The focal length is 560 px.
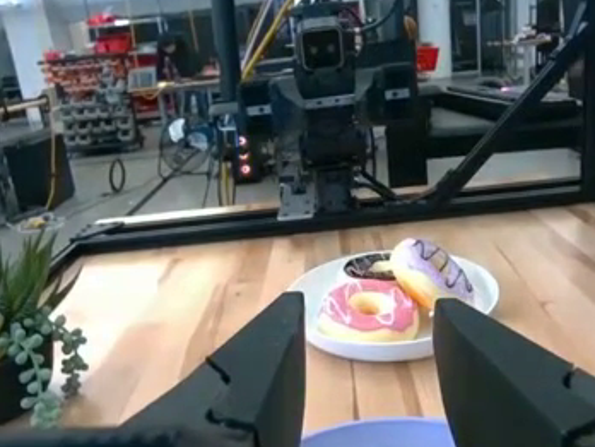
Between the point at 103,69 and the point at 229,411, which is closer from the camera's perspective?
the point at 229,411

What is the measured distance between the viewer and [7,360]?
0.392 metres

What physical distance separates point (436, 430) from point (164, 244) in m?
0.444

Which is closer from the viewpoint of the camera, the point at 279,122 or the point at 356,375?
the point at 356,375

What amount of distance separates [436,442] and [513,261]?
282 millimetres

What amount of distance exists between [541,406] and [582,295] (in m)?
0.437

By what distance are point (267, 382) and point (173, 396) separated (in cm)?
1.1

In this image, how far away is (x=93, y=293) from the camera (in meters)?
0.548

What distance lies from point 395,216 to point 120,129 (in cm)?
386.3

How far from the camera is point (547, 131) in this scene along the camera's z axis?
0.754 meters

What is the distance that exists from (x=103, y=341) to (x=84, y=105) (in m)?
4.024

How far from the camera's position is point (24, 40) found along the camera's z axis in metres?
4.228

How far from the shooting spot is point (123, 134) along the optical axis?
13.751 ft

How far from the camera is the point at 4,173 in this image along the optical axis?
3.446m

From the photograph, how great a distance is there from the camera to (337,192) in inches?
25.72

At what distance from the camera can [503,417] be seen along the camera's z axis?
7.5cm

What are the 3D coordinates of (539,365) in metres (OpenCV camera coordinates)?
(0.033, 0.020, 0.074)

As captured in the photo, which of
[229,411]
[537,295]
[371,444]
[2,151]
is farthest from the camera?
[2,151]

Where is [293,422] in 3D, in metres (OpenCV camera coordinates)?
(-0.001, 0.033, 0.091)

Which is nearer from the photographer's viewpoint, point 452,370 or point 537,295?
point 452,370

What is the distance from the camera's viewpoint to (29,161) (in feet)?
11.603

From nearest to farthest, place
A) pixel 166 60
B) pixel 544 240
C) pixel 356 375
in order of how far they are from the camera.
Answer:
pixel 356 375
pixel 544 240
pixel 166 60

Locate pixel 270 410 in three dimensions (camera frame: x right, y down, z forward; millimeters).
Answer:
(-3, 23, 67)
